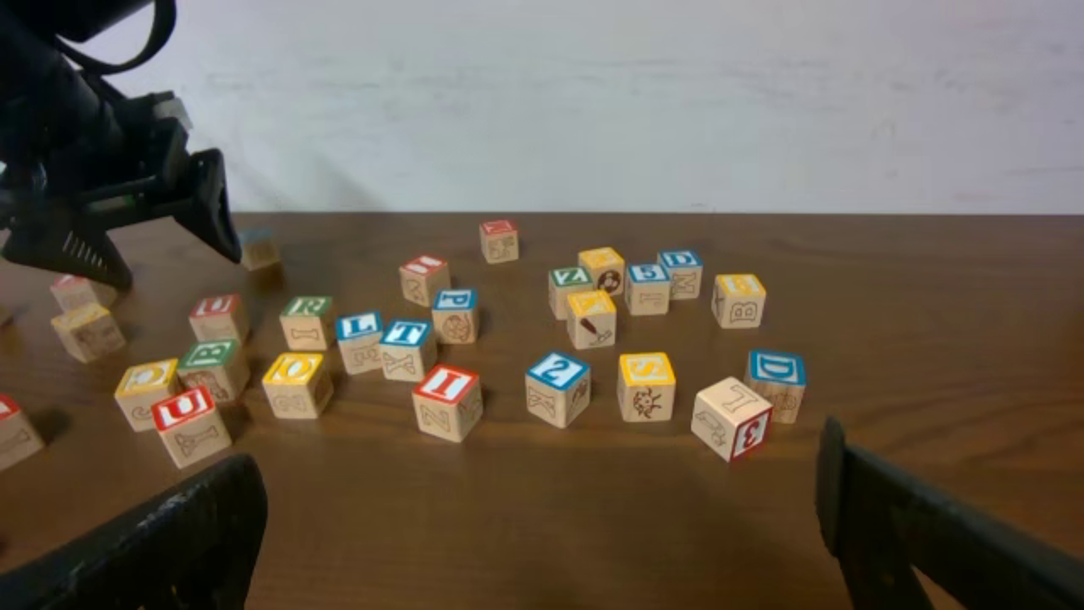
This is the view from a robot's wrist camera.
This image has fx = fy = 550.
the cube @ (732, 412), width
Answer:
My estimate is 4.4 centimeters.
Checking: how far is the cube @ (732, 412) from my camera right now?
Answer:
The camera is 29.6 centimeters from the cube @ (732, 412).
